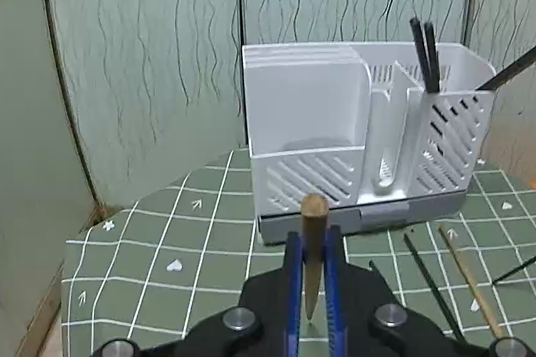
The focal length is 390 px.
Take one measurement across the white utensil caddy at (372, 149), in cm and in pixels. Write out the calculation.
Real span ≈ 19.2 cm
Edge pixels: (367, 42), (377, 228)
Span in pixels = √((377 − 367)² + (228 − 42)²) = 186 px
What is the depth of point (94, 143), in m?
0.87
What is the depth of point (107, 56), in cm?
74.9
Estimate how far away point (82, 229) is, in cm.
89.2
